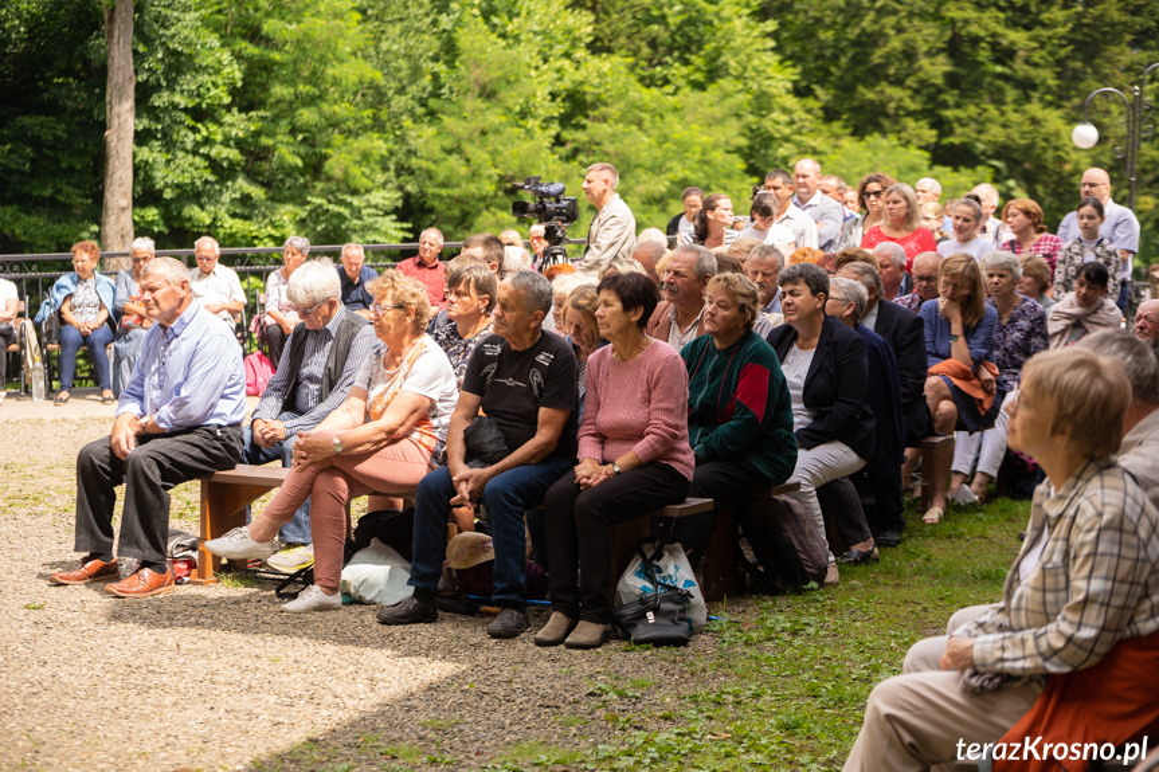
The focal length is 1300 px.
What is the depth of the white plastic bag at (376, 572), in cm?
581.6
